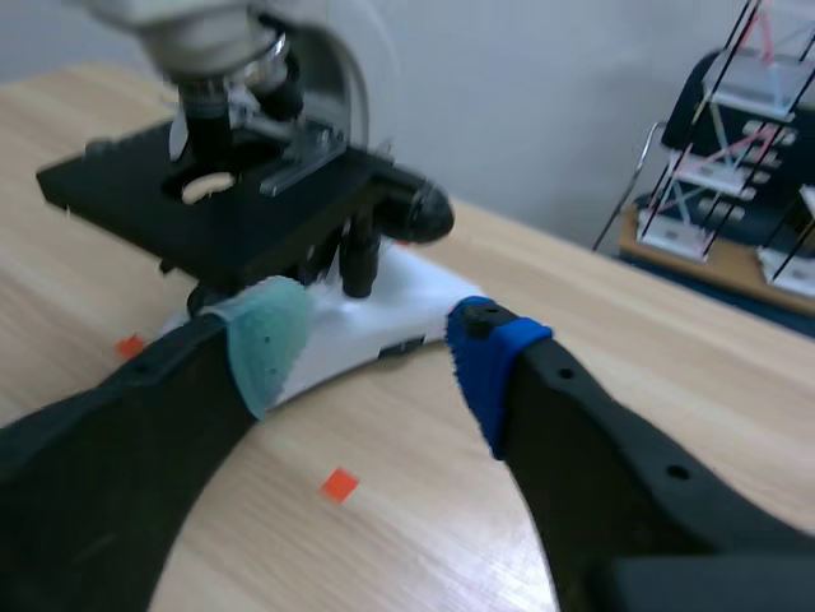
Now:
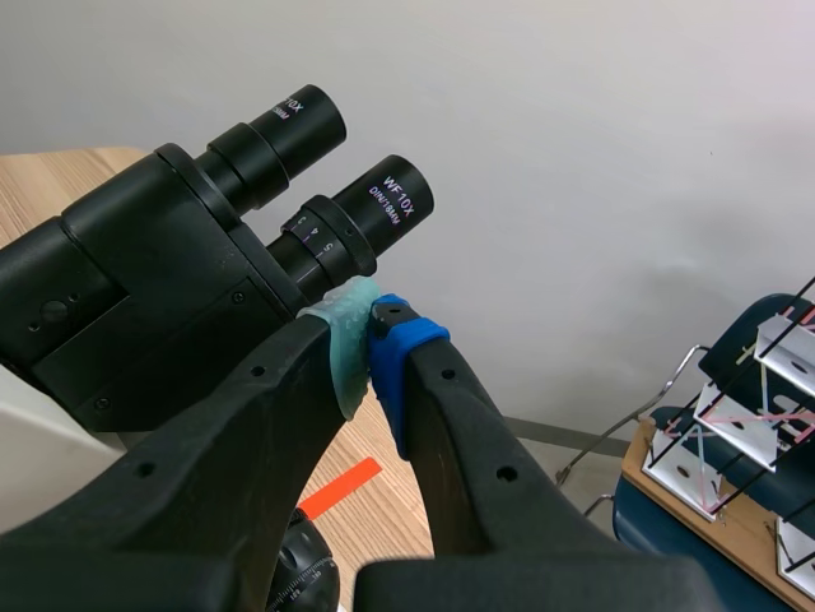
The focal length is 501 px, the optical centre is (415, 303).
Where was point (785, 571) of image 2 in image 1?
[771, 281]
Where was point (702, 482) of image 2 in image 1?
[690, 238]
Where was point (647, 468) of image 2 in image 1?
[640, 239]
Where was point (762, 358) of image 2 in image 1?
[711, 98]
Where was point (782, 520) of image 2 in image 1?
[762, 248]
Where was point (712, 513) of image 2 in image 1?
[703, 255]
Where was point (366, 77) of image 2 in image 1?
out of view
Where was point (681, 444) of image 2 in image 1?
[664, 215]
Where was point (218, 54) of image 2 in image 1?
out of view
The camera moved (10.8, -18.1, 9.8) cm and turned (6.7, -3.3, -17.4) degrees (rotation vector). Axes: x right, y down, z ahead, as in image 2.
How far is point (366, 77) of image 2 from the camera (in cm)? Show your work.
In image 1: out of view, so can't triangulate
Depth ~ 96.0 cm
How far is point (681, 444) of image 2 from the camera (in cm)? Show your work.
In image 1: (664, 215)
Lens distortion: small
Without the rotation = (664, 215) rotated by (-6.7, 3.3, 17.4) degrees = (706, 356)
Shift in y = 356 - 444 = -88 px
Pixels from centre = 356 - 303 = 53 px
Depth = (focal length * move down - pixels from centre * move ahead) / shift = (501 * (-18.1) - 53 * 9.8) / (-88) = (-9068.1 - 519.4) / (-88) = -9587.5 / (-88) = 108.9 cm
